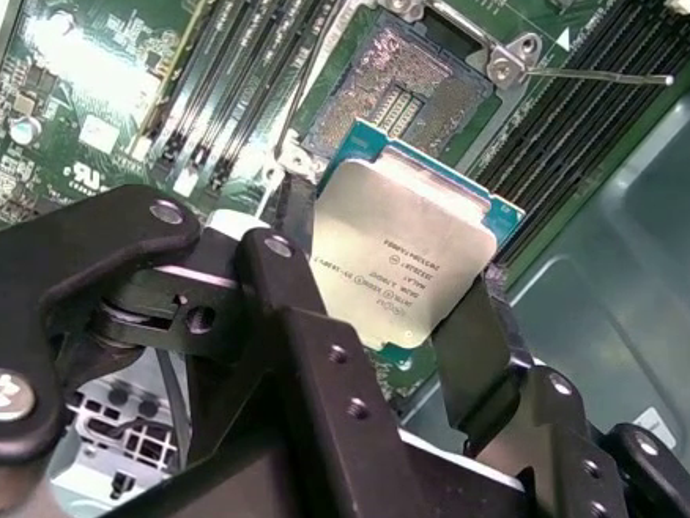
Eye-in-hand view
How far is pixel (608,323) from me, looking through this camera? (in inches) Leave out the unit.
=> 9
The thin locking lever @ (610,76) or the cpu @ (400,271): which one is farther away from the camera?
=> thin locking lever
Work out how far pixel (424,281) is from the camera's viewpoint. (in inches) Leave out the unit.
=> 6
